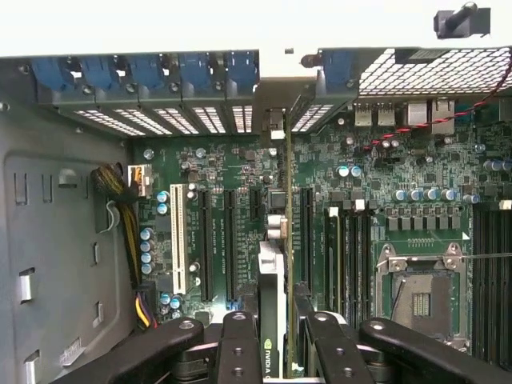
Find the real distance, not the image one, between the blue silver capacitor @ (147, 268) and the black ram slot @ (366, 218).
approx. 178 mm
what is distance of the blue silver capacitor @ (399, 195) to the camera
approx. 249 mm
